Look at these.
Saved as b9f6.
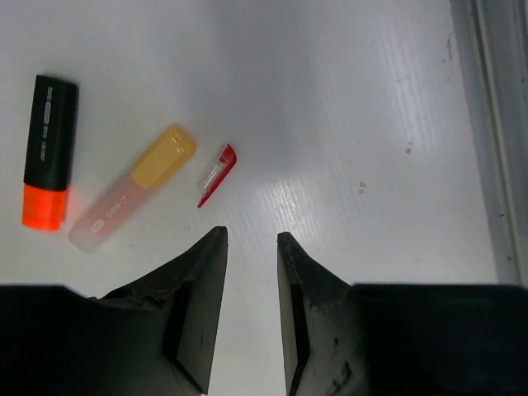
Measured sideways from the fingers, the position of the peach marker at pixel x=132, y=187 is eight centimetres left.
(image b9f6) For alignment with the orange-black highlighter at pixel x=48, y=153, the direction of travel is left.
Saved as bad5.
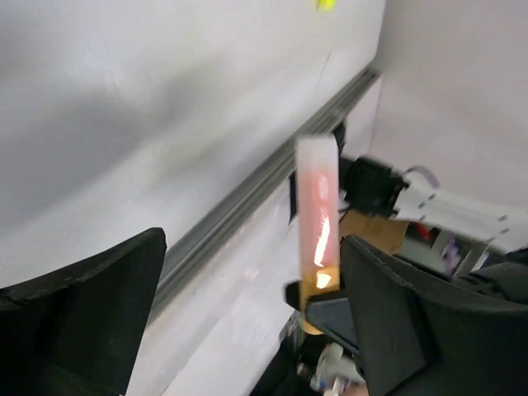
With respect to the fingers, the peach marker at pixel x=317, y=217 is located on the right.
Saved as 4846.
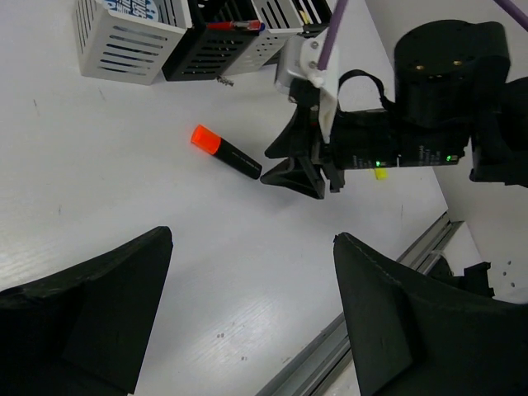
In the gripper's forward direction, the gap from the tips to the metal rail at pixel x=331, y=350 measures five centimetres.
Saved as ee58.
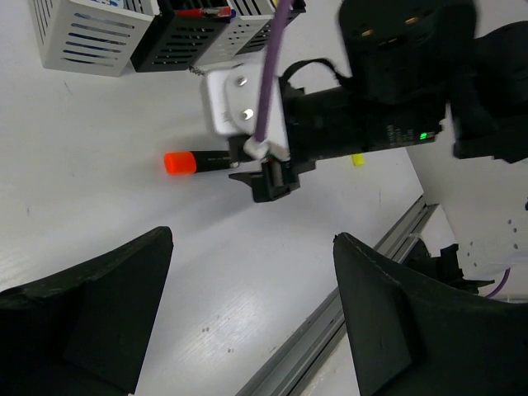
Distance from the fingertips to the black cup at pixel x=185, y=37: thirty centimetres.
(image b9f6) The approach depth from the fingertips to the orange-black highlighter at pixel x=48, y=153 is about seven centimetres.
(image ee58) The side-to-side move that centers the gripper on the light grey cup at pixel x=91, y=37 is sixteen centimetres left.
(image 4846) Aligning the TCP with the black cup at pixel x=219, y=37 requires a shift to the left.
